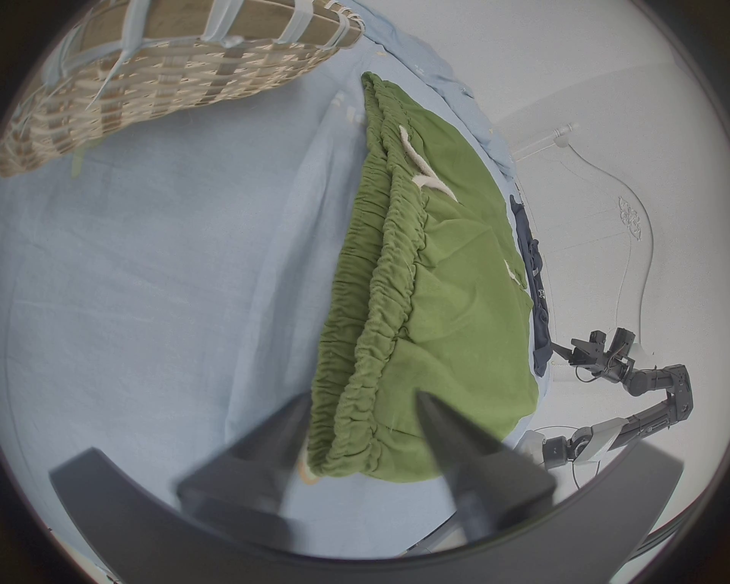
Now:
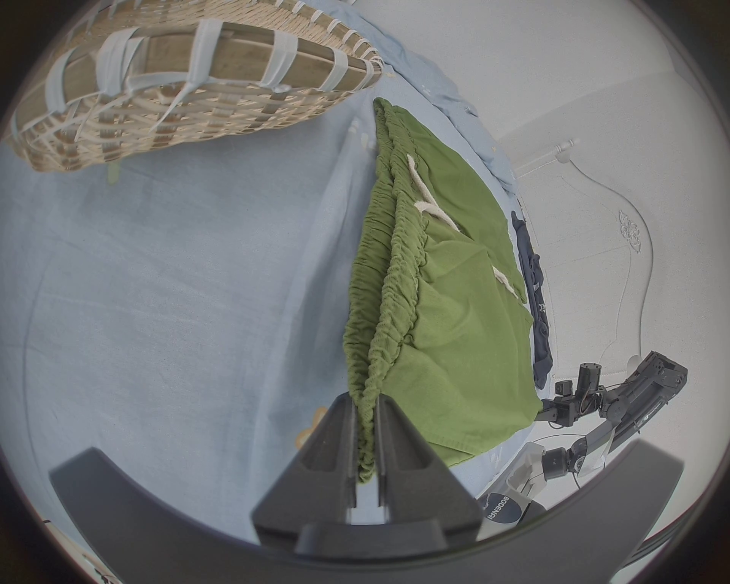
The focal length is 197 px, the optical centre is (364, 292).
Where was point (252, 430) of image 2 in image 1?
[222, 441]
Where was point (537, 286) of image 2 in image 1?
[537, 272]
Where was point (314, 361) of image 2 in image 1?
[289, 362]
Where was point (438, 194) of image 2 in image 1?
[435, 169]
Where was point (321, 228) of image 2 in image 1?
[296, 206]
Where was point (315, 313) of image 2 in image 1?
[289, 305]
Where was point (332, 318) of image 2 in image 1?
[309, 311]
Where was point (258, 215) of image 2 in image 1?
[222, 194]
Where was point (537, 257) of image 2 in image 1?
[536, 242]
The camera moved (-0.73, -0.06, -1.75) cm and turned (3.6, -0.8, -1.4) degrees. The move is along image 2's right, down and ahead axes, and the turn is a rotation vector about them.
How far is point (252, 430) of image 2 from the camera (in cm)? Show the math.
Same point in image 1: (222, 441)
Lens distortion: too large to triangulate
Estimated depth ≈ 7.1 cm
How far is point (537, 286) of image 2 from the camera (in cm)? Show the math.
Same point in image 1: (537, 272)
Lens distortion: too large to triangulate
Estimated depth ≈ 58.9 cm
